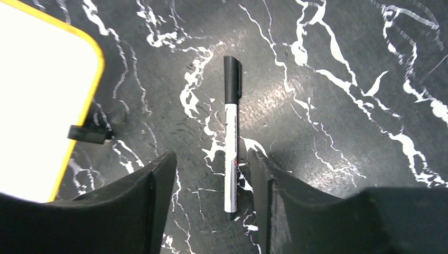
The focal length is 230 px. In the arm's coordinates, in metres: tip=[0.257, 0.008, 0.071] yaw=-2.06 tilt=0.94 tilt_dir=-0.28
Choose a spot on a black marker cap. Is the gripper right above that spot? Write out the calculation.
Black marker cap: at (232, 64)
Spot straight below the gripper: (231, 151)
Offset right in the image ≈ 0.002 m
Offset up in the image ≈ 0.077 m
Image right, in the arm's axes = (cos(yaw), sin(yaw)) = (cos(-2.06), sin(-2.06)) = (-0.470, -0.883)
Image up, in the arm's axes = (-sin(yaw), cos(yaw)) = (0.883, -0.470)
Move = offset right × image right + offset up × image up = 0.002 × (-0.470, -0.883) + 0.077 × (0.883, -0.470) = (0.067, -0.038) m
Goal = tip + move = (0.257, 0.008) + (0.067, -0.038) = (0.324, -0.030) m
Length of the move = √(0.067² + (-0.038)²) = 0.077 m
Lined up (within 0.02 m)? 0.077 ≥ 0.02, so no
